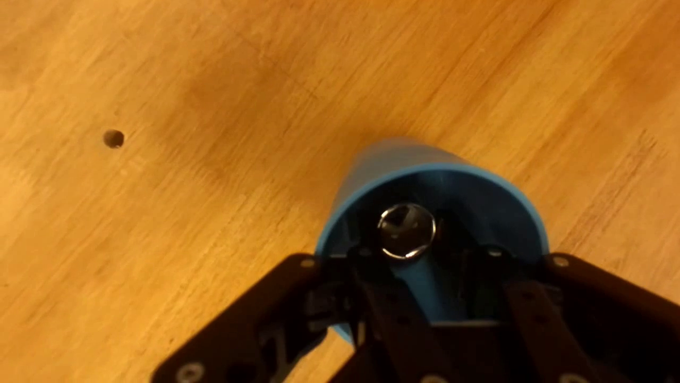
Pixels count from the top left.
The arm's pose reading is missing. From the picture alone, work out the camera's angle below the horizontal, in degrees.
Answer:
Roughly 82 degrees
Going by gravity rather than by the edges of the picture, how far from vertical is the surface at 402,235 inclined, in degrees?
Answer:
Roughly 75 degrees
